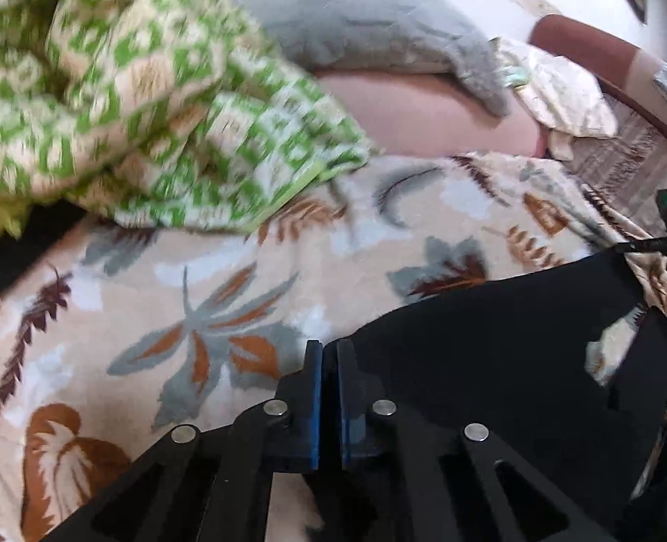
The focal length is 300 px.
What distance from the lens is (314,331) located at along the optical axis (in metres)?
0.19

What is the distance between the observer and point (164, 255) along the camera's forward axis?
0.854 ft

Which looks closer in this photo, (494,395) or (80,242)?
(494,395)

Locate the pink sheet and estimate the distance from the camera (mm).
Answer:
[421,104], 482 mm

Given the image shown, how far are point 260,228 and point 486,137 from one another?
56.1 centimetres

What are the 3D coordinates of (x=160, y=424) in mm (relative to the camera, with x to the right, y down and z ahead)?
(-114, 102, 155)

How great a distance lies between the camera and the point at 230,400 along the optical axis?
0.555 feet

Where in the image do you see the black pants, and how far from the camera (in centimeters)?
(504,356), 16.6 centimeters

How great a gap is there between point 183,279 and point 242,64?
250 millimetres

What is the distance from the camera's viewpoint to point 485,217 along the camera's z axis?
0.39 metres

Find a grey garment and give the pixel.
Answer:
(373, 26)

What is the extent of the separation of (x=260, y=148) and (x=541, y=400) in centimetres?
32.9

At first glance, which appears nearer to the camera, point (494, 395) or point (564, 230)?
point (494, 395)

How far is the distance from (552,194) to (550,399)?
0.49 metres

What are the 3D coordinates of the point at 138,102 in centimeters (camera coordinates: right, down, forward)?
(-14.8, -12.9, 16.6)

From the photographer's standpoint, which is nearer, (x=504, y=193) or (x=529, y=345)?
(x=529, y=345)

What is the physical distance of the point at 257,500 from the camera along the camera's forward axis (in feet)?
0.15

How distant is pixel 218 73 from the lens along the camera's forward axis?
217mm

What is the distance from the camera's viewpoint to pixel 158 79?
16.8 centimetres

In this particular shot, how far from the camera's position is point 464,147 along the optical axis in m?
0.56
